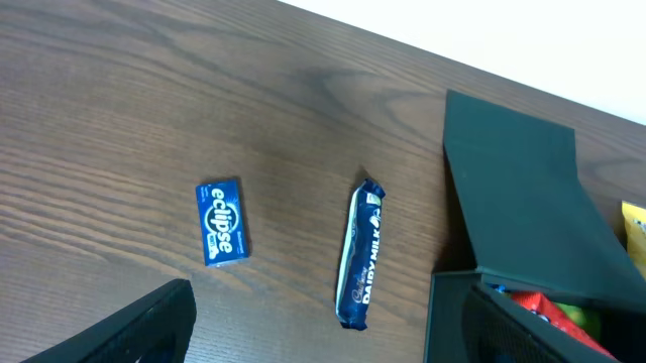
Query: Range to the blue Cadbury Dairy Milk bar at pixel [353, 286]?
Options: 314 millimetres | 162 millimetres
Result: 314 millimetres
Query: Left or right of the claw is the blue Cadbury Dairy Milk bar at pixel [353, 286]?
Options: left | right
Result: right
